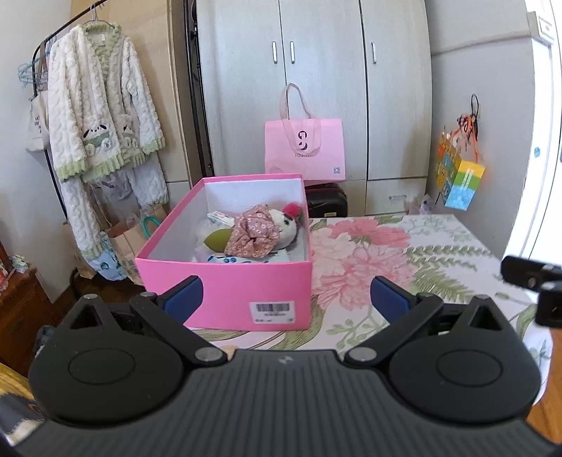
Query: What's the distance between the surface at (352, 227) and the surface at (369, 113)?
1: 0.422 metres 2: 0.749 metres
Result: 2
Query: Tell me if the surface at (369, 113) is nearer to the camera than 2 metres.
1: No 2: Yes
Result: 2
Query: What's the depth to the surface at (352, 227)?
1: 1.007 metres 2: 0.275 metres 3: 0.143 metres 4: 0.526 metres
Result: 4
Query: So how far away from us is the surface at (321, 158) in this picture?
1: 3.581 metres 2: 1.890 metres 3: 0.997 metres
Result: 3
Query: Tell me the distance from the viewpoint to the surface at (416, 356).
1: 0.056 metres 2: 0.103 metres
Result: 1
Query: Is the surface at (286, 271) in excess of 0.6 metres from the lens?
1: Yes 2: No
Result: 2
Query: More than 0.16 metres between the camera and the surface at (237, 328)?
1: No 2: Yes
Result: 2
